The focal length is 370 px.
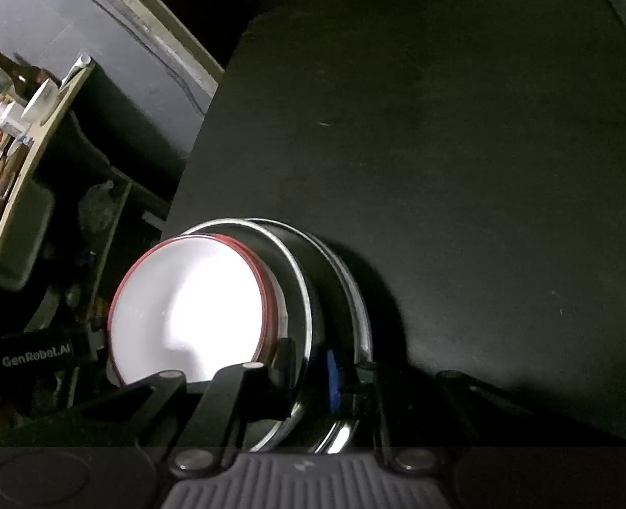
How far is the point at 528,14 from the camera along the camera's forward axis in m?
0.239

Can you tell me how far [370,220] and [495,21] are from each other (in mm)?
215

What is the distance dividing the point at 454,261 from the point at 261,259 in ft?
0.352

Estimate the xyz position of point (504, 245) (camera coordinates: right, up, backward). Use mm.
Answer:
(105, 5, -190)

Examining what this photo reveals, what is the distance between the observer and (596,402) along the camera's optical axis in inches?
5.36

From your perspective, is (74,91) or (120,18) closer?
(120,18)

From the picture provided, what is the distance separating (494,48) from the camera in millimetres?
241

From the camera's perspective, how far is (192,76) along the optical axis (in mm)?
842

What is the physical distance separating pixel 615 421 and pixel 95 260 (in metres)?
1.215

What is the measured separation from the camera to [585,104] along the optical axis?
0.192m

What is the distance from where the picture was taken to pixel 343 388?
0.333ft

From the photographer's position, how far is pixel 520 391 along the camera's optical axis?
0.158m

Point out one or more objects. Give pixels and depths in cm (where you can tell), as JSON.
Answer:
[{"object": "white plate", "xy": [189, 307], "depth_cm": 16.2}, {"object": "outer dish", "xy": [362, 313]}, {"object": "steel dish", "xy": [304, 313], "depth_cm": 14.5}]

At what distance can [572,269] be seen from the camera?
0.167m

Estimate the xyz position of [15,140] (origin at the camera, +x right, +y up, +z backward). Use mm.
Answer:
(-892, 346, -844)

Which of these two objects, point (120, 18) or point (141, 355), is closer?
point (141, 355)

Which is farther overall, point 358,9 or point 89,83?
point 89,83

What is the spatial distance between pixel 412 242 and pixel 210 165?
0.200 metres
